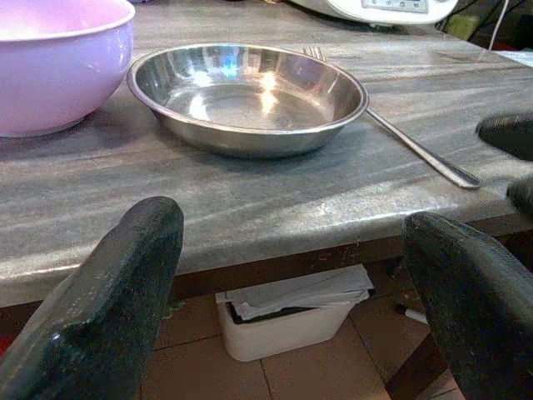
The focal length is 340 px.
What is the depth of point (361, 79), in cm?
35.0
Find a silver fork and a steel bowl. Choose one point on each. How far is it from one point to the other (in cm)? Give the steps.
Silver fork: pixel (458, 175), depth ≈ 22.5 cm
Steel bowl: pixel (239, 100), depth ≈ 26.5 cm
Offset in the image plane ≈ 16.2 cm
Depth offset = 26.5 − 22.5 = 4.0 cm
Straight-line distance = √(offset in the image plane² + depth offset²) = √(16.2² + 4.0²) = 16.7 cm
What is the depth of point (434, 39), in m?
0.538
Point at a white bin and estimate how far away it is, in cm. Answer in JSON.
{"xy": [306, 328], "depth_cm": 79.5}
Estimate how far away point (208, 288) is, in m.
0.172
